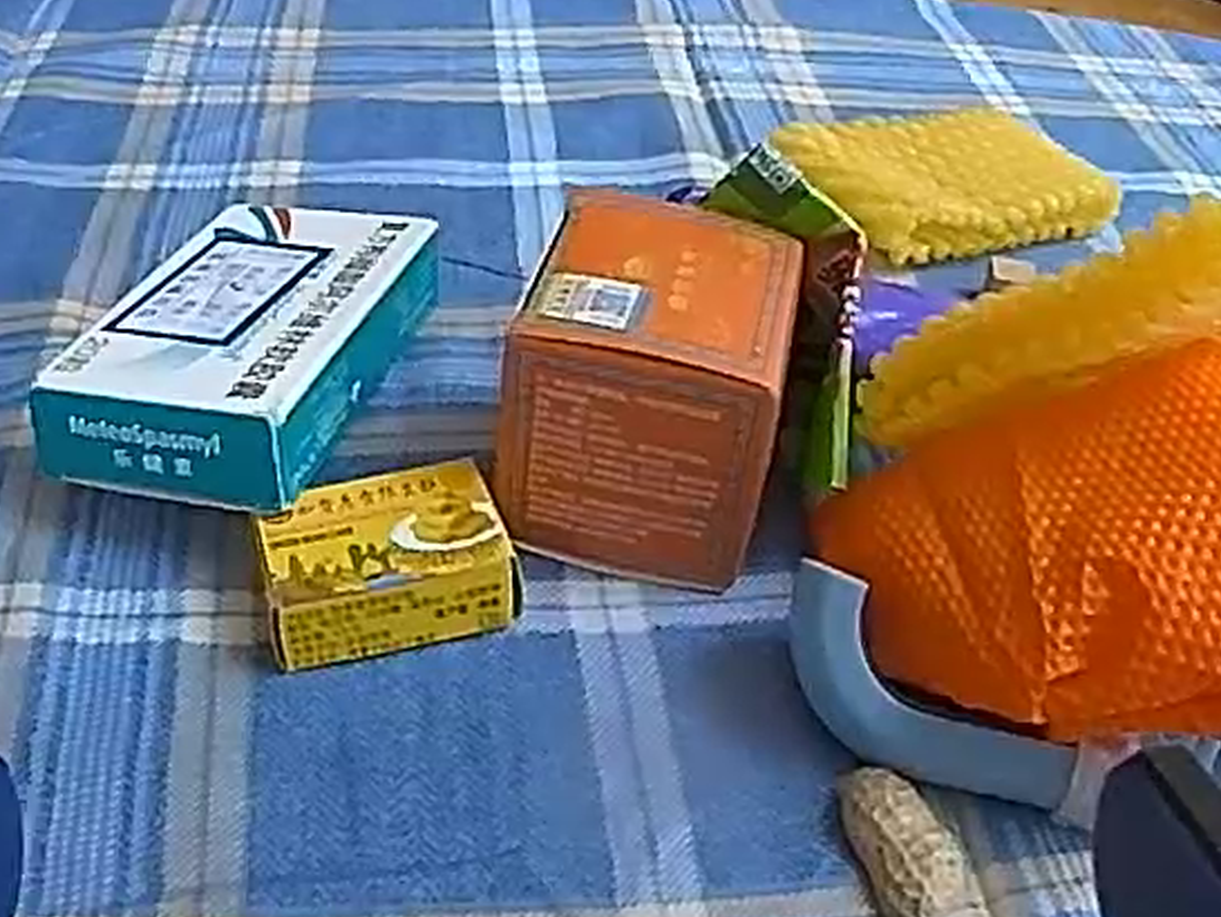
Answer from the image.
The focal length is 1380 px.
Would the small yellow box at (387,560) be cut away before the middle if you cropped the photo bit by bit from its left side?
Yes.

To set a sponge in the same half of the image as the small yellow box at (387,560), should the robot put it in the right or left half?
Left.

